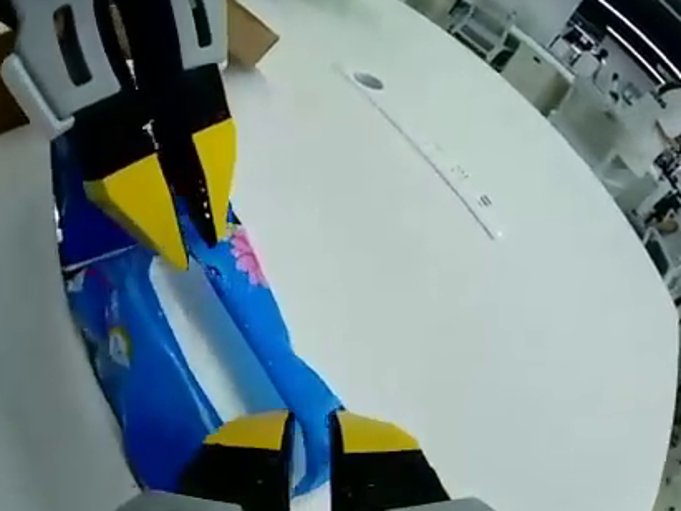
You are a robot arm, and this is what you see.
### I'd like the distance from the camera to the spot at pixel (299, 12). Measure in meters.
0.497 m

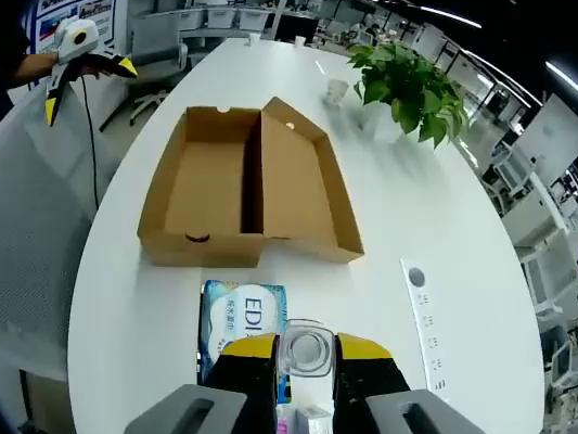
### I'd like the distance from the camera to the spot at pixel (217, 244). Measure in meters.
0.254 m

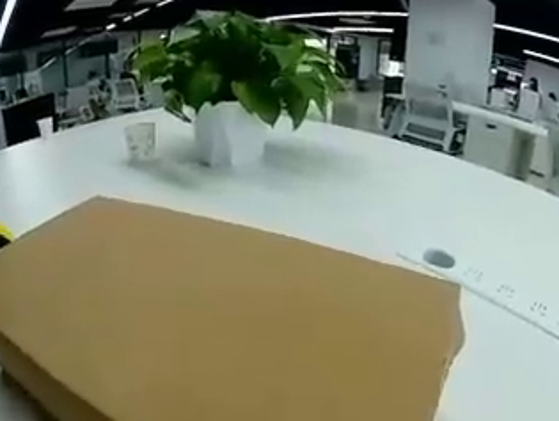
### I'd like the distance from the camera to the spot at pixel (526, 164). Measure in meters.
2.924 m

